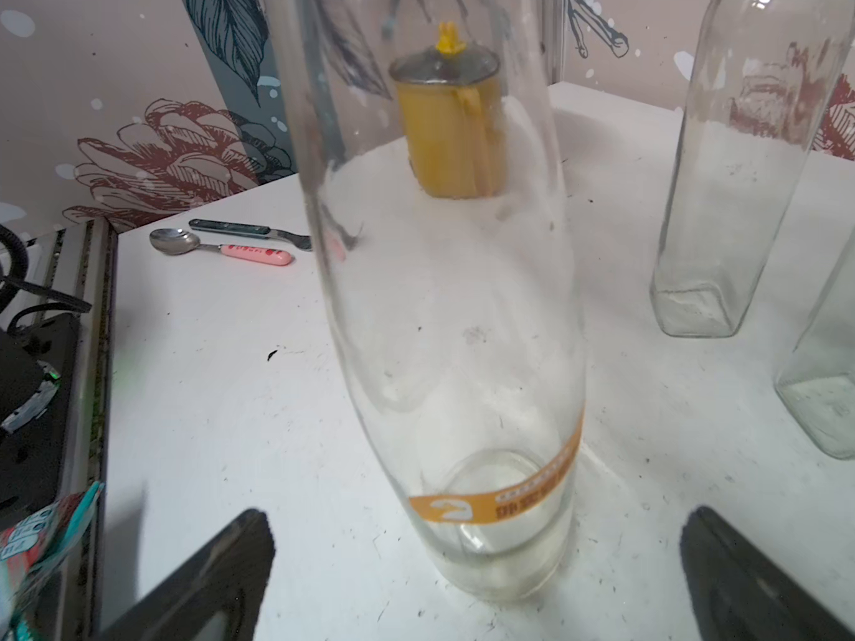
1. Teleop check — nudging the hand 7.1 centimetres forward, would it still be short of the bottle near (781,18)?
yep
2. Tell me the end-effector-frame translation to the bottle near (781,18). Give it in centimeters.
right by 13.4 centimetres, up by 10.6 centimetres and forward by 15.7 centimetres
